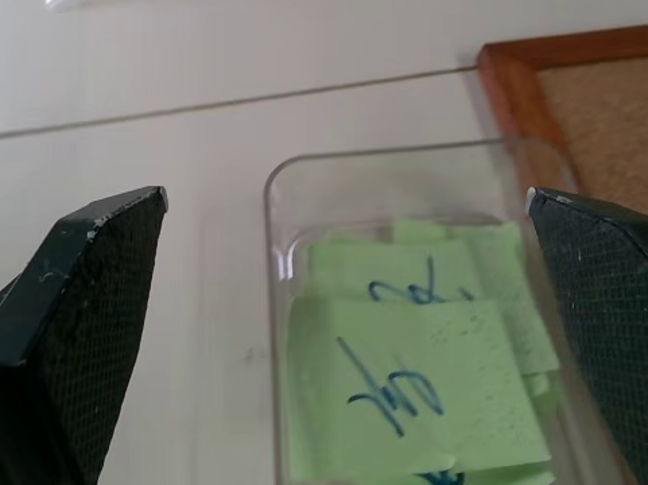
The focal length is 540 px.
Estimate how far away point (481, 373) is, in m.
0.175
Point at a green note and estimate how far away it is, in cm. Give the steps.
Position in the image: (439, 359)
Edge pixels: (287, 389), (520, 380)
Size in pixels = sqrt((520 - 287)^2 + (389 - 380)^2) = 233 px
True size ≈ 7.7 cm
Distance from the camera = focal length * true size / size in pixels = 540 * 7.7 / 233 = 17.8 cm
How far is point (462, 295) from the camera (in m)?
0.191
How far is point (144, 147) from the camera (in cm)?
26.0
